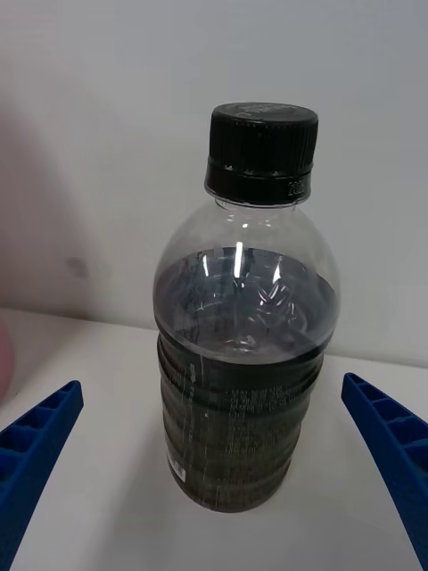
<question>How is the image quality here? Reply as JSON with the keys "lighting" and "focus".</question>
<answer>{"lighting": "soft and somewhat dim indoor light", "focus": "slightly soft, with the small print hard to read"}</answer>
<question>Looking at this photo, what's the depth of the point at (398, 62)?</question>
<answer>17.0 cm</answer>
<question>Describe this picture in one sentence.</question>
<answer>A clear plastic bottle with a black cap and a dark label stands on a white surface against a pale wall, between the two blue fingers of an open gripper.</answer>
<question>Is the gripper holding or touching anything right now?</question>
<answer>No, the blue fingers are open and not touching anything.</answer>
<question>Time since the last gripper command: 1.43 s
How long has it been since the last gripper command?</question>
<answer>1.43 seconds</answer>
